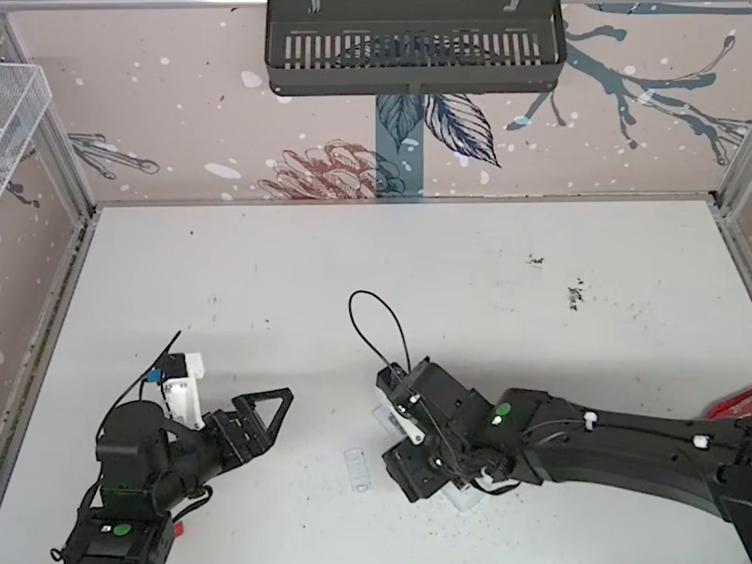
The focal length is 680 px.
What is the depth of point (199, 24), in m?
1.03
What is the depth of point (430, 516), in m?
0.88
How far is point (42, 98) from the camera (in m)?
0.95
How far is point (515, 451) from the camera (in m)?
0.61
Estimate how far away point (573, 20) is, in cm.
102.8
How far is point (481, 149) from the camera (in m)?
1.23
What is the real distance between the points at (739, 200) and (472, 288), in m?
0.55
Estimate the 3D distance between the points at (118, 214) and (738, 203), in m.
1.16
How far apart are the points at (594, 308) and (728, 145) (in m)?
0.41
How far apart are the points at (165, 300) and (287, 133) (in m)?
0.35
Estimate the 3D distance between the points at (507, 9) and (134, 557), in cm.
82.3
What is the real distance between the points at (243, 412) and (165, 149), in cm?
65.1
